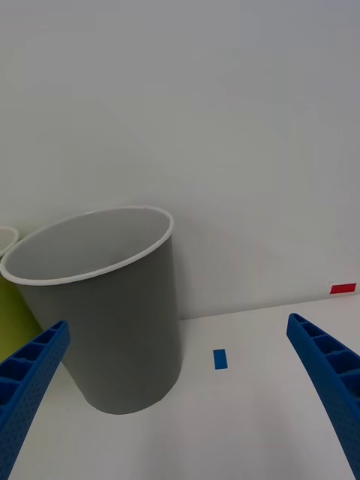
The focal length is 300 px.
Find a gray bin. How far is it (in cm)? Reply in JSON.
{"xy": [115, 287], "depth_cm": 28.9}
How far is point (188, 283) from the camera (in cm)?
52.1
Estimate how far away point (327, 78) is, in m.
0.387
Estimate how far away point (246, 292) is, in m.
0.530
